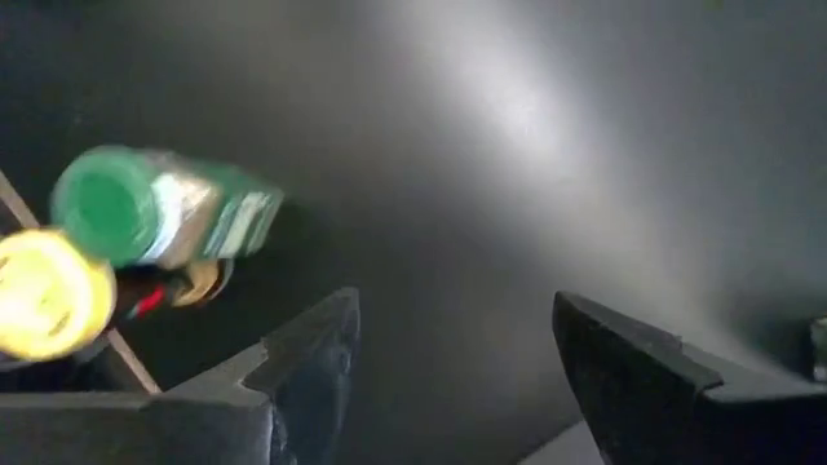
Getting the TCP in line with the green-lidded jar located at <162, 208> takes 11.0 cm to the left and 0.9 cm up.
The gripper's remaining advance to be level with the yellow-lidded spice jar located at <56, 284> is 5.0 cm.
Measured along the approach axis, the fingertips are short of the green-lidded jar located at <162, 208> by 5.8 cm.
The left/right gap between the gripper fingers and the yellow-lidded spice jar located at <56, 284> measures 15.4 cm to the left.
